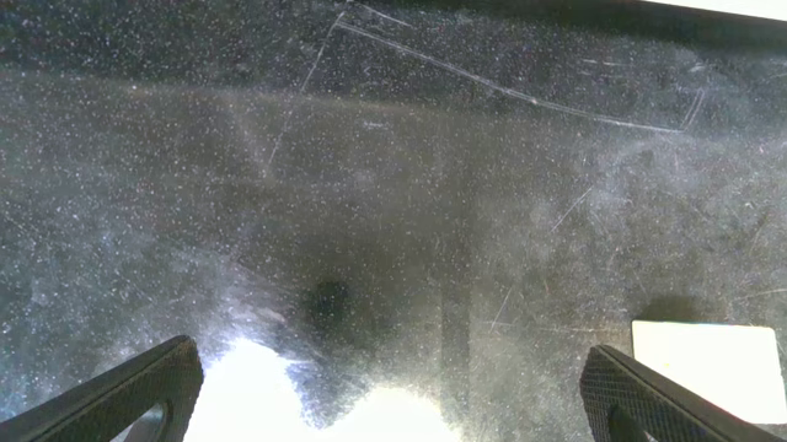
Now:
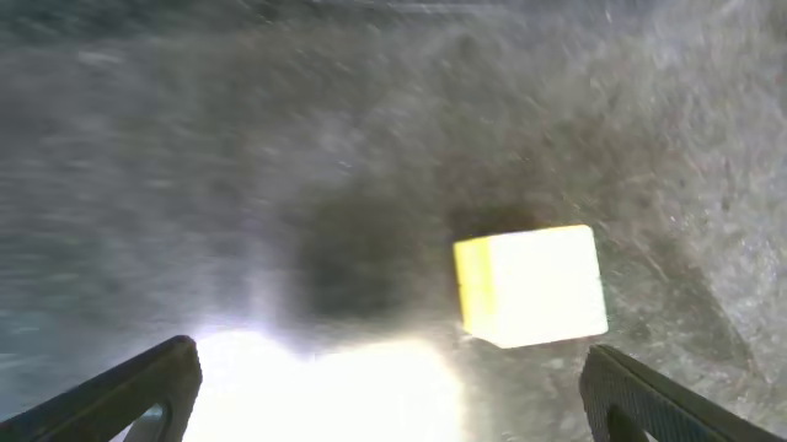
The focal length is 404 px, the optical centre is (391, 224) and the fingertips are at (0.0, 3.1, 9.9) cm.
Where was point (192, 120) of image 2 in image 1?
[437, 186]
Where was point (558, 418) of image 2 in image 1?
out of view
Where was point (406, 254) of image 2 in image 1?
[592, 324]
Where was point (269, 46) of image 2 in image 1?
[500, 135]
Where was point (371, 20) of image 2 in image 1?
[578, 128]
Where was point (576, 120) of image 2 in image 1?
[731, 232]
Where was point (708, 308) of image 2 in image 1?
out of view
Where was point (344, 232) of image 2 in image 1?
[545, 297]
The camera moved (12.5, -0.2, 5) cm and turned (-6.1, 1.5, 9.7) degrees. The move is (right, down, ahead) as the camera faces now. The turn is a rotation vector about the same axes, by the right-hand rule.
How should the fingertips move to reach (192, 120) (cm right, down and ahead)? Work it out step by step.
In image 1: (437, 186)
Lens distortion: small
With the camera's turn undone = (437, 186) rotated by (6.1, -1.5, -9.7) degrees = (416, 136)
Disparity in x = 416 - 192 = 224 px
Pixels from centre = 416 - 391 = 25 px
Depth = (focal length * move right - pixels from centre * move ahead) / disparity = (404 * 12.5 - 25 * 5) / 224 = (5050 - 125) / 224 = 4925 / 224 = 22.0 cm
Right of the camera = (x - centre x) * depth / focal length = (192 - 391) * 22.0 / 404 = -10.8 cm
Down from the camera = (y - centre y) * depth / focal length = (120 - 224) * 22.0 / 404 = -5.7 cm
Offset = (right, down, depth) - fingertips = (-10.8, -5.7, 22.0) - (0.0, 3.1, 9.9) = (-10.8, -8.8, 12.1) cm
Between the fingers? no
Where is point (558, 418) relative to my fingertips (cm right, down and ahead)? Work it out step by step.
In image 1: out of view, so can't triangulate
Estimated depth ≈ 22.6 cm
Right of the camera ≈ 9.5 cm
Down from the camera ≈ 10.9 cm
Offset = (right, down, depth) - fingertips = (9.5, 10.9, 22.6) - (0.0, 3.1, 9.9) = (9.5, 7.8, 12.7) cm
Between the fingers? no
